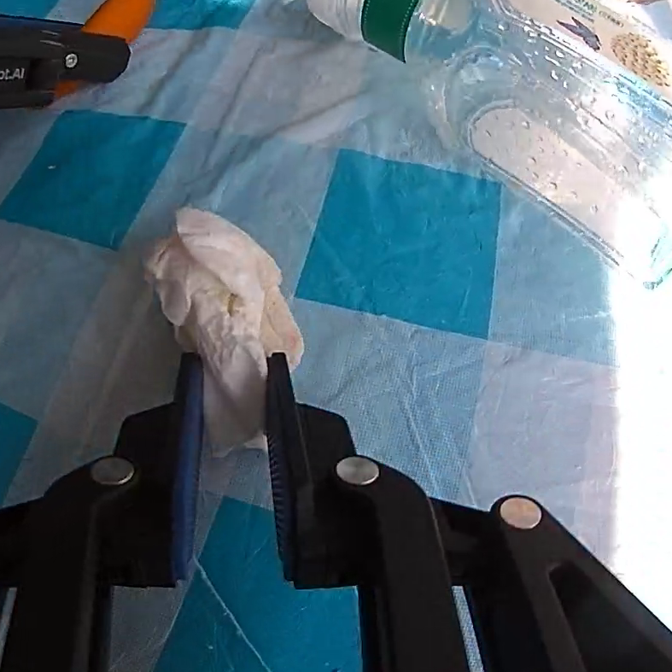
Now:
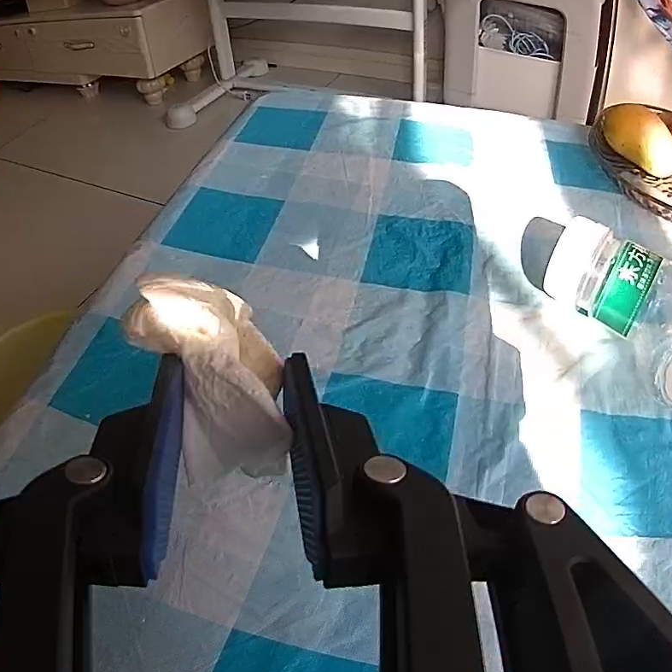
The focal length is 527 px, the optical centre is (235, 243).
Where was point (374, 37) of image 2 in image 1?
out of view
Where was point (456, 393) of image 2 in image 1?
[185, 123]
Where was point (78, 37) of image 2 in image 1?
out of view
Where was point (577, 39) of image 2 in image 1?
out of view
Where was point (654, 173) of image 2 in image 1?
out of view
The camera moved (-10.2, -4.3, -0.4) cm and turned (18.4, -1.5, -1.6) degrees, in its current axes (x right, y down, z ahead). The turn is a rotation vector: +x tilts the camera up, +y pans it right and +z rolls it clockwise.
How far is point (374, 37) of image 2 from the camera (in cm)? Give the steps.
Same point in image 1: out of view, so can't triangulate
Estimated depth ~ 139.1 cm
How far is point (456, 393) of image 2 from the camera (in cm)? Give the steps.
Same point in image 1: (185, 123)
Lens distortion: too large to triangulate
Estimated depth ~ 19.2 cm
